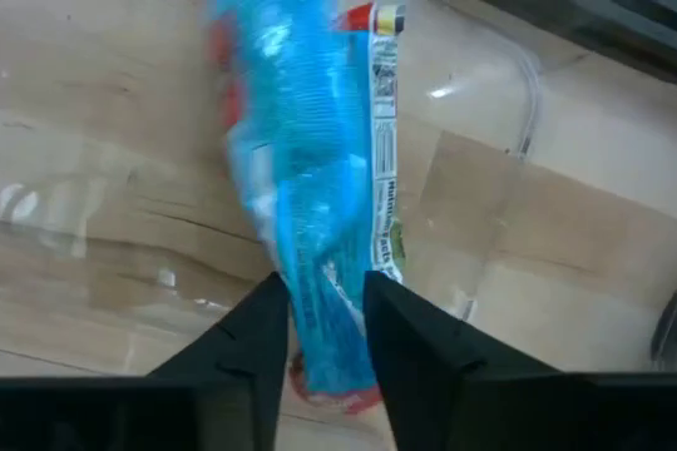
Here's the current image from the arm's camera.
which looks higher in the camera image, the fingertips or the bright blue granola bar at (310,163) The bright blue granola bar at (310,163)
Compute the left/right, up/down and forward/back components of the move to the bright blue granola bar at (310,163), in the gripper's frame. Left by 0.7 centimetres, up by 3.5 centimetres, forward by 0.6 centimetres
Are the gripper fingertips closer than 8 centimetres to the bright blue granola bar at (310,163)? Yes
